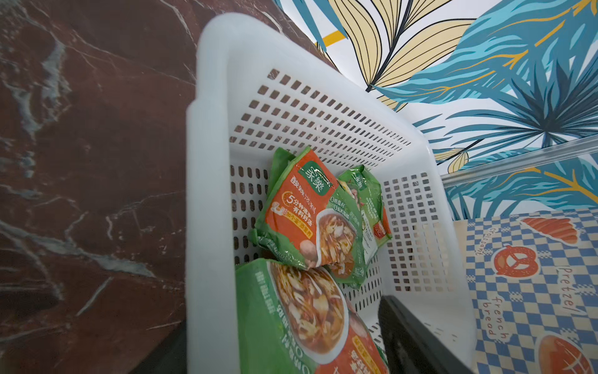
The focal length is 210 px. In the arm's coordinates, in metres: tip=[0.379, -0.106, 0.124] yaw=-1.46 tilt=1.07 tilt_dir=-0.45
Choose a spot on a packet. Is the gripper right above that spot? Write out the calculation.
Packet: at (308, 225)
Spot straight below the gripper: (240, 296)
Error right in the image ≈ 0.070 m
Error up in the image ≈ 0.053 m
Image right, in the arm's axes = (cos(yaw), sin(yaw)) = (cos(-1.46), sin(-1.46)) = (0.111, -0.994)
Image up, in the arm's axes = (-sin(yaw), cos(yaw)) = (0.994, 0.111)
Move = error right × image right + error up × image up = 0.070 × (0.111, -0.994) + 0.053 × (0.994, 0.111) = (0.060, -0.064) m
New position = tip + move = (0.379, -0.106) + (0.060, -0.064) = (0.439, -0.170) m
Length of the move = √(0.060² + (-0.064)²) = 0.088 m
Lined up (within 0.02 m)? 0.088 ≥ 0.02, so no
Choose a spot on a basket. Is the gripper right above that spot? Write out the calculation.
Basket: at (272, 99)
Spot straight below the gripper: (240, 296)
Error right in the image ≈ -0.002 m
Error up in the image ≈ 0.127 m
Image right, in the arm's axes = (cos(yaw), sin(yaw)) = (cos(-1.46), sin(-1.46)) = (0.111, -0.994)
Image up, in the arm's axes = (-sin(yaw), cos(yaw)) = (0.994, 0.111)
Move = error right × image right + error up × image up = -0.002 × (0.111, -0.994) + 0.127 × (0.994, 0.111) = (0.126, 0.016) m
New position = tip + move = (0.379, -0.106) + (0.126, 0.016) = (0.505, -0.090) m
Length of the move = √(0.126² + 0.016²) = 0.127 m
Lined up (within 0.02 m)? 0.127 ≥ 0.02, so no
